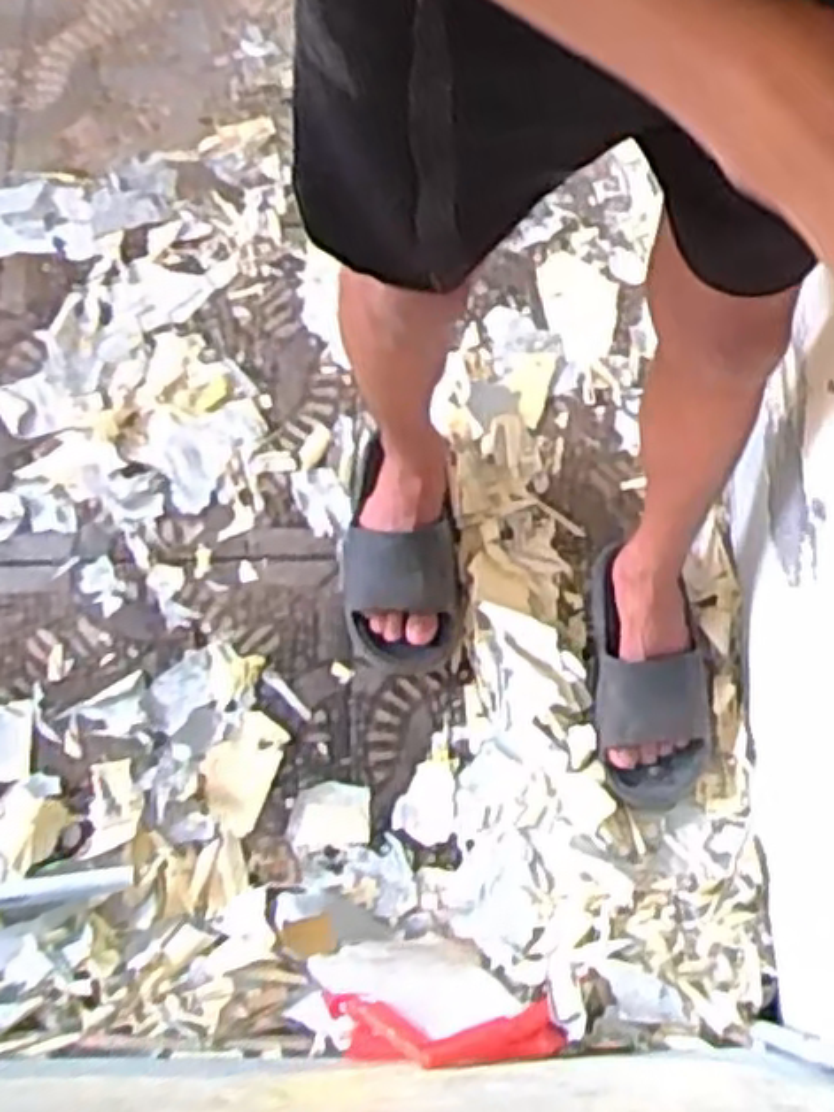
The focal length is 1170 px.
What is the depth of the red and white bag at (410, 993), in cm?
99.8
